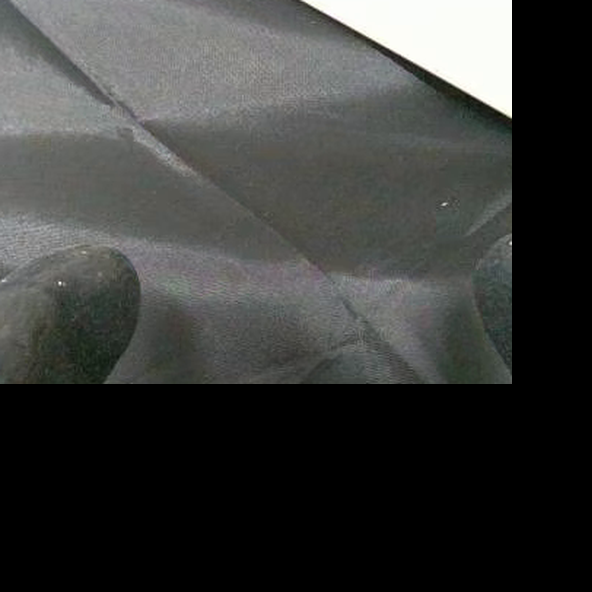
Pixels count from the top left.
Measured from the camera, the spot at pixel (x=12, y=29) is 17cm away.
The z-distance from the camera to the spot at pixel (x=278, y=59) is 15cm.
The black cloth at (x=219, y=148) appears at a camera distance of 15cm.
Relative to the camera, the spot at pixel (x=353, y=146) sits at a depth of 15cm.
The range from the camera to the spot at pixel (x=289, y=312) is 13cm.
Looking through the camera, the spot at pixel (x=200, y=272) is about 14cm away.
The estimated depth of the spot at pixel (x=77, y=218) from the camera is 14cm.
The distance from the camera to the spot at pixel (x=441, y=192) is 14cm.
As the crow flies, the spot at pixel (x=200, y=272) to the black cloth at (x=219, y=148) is 3cm.
